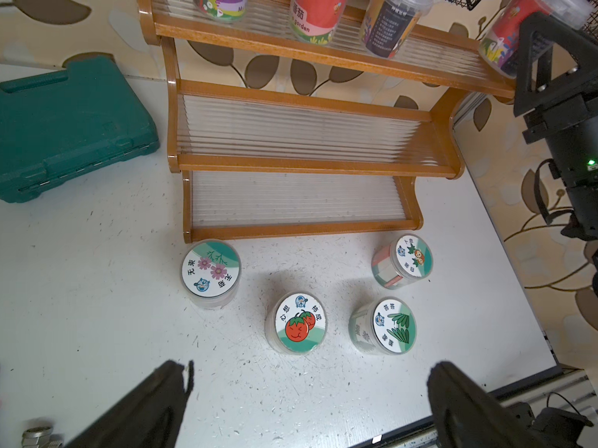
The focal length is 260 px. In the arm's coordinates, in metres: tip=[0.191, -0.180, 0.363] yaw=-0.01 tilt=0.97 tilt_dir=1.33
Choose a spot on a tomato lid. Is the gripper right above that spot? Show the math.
Tomato lid: pixel (299, 322)
Spot straight below the gripper: (237, 369)
Gap right in the picture ~ 0.073 m
Gap up in the picture ~ 0.056 m
Picture right, in the arm's axes = (cos(yaw), sin(yaw)) = (cos(-0.01), sin(-0.01)) = (1.000, -0.010)
Picture up, in the arm's axes = (-sin(yaw), cos(yaw)) = (0.010, 1.000)
Move = gap right * picture right + gap up * picture up = 0.073 * (1.000, -0.010) + 0.056 * (0.010, 1.000) = (0.074, 0.055) m
New position = tip + move = (0.191, -0.180) + (0.074, 0.055) = (0.265, -0.125) m
Length of the move = sqrt(0.074**2 + 0.055**2) = 0.092 m
Lined up (within 0.02 m)? 0.092 >= 0.02, so no
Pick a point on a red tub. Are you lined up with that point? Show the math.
Red tub: pixel (314, 22)
Spot straight below the gripper: (237, 369)
Gap right in the picture ~ 0.020 m
Gap up in the picture ~ 0.304 m
Picture right, in the arm's axes = (cos(yaw), sin(yaw)) = (cos(-0.01), sin(-0.01)) = (1.000, -0.010)
Picture up, in the arm's axes = (-sin(yaw), cos(yaw)) = (0.010, 1.000)
Move = gap right * picture right + gap up * picture up = 0.020 * (1.000, -0.010) + 0.304 * (0.010, 1.000) = (0.023, 0.304) m
New position = tip + move = (0.191, -0.180) + (0.023, 0.304) = (0.214, 0.124) m
Length of the move = sqrt(0.023**2 + 0.304**2) = 0.305 m
Lined up (within 0.02 m)? 0.305 >= 0.02, so no
